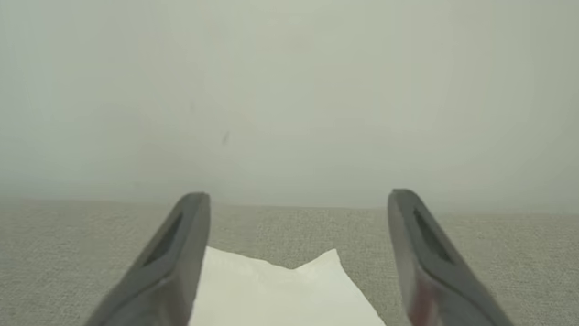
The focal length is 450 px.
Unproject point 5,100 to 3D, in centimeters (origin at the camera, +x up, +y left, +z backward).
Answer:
(7.2, 32.9, -53.8)

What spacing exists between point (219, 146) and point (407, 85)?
0.717ft

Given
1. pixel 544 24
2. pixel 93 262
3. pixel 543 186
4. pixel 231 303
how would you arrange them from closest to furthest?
1. pixel 231 303
2. pixel 93 262
3. pixel 544 24
4. pixel 543 186

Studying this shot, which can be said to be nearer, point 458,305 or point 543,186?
point 458,305

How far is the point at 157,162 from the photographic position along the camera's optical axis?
542mm

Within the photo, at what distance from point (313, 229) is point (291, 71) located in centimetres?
19.6

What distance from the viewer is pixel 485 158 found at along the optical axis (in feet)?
1.579

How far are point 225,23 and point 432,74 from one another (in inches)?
8.51

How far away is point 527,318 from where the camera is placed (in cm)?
24.8

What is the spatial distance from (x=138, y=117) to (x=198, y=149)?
7.5cm

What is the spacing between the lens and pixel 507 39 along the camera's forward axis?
43.2 cm

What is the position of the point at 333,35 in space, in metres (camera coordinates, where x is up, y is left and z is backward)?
(0.128, -0.044, -0.455)

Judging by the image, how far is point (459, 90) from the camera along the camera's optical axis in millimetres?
458

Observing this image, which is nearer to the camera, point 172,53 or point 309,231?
point 309,231

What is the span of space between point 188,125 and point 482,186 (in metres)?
0.339

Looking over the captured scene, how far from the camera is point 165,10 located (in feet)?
1.543

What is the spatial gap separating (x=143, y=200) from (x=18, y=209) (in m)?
0.174

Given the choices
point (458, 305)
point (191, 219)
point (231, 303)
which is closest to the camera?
point (458, 305)

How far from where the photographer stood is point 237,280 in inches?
11.13

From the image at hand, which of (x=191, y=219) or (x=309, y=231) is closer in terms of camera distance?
(x=191, y=219)

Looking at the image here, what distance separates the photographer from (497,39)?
434mm

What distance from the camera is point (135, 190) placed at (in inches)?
22.09

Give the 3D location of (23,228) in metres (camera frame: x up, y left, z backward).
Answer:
(-0.052, 0.213, -0.364)
